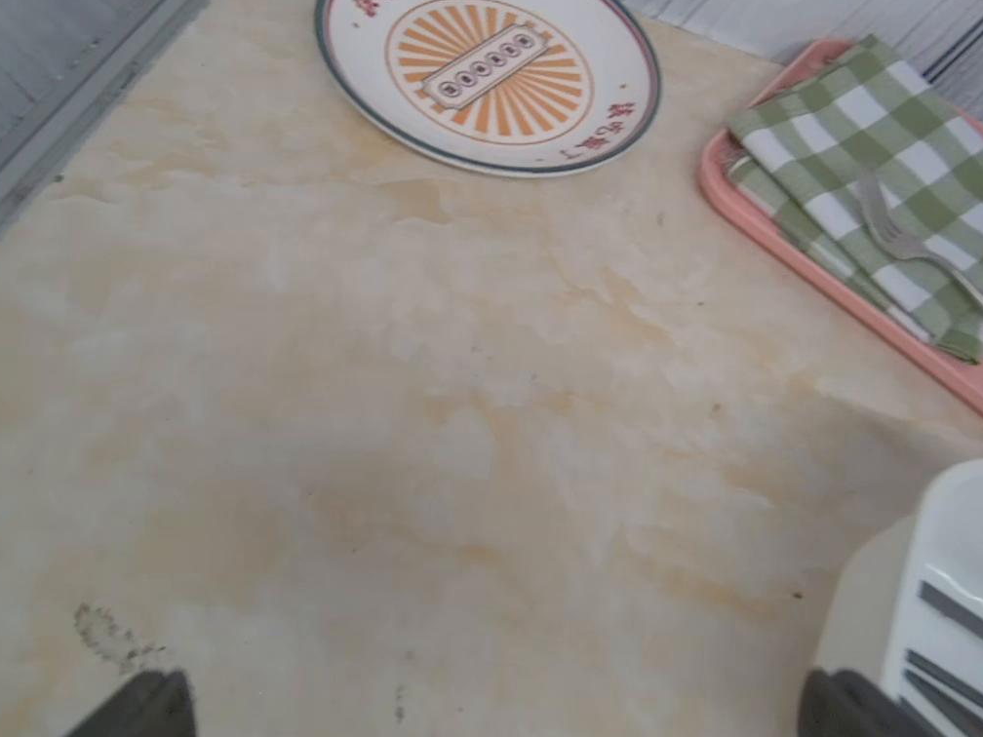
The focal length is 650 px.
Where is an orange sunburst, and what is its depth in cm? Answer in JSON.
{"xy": [491, 67], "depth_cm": 38.8}
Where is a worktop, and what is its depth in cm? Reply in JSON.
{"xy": [330, 472], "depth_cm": 25.2}
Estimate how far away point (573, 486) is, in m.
0.267
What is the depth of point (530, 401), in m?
0.284
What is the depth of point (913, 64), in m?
0.444
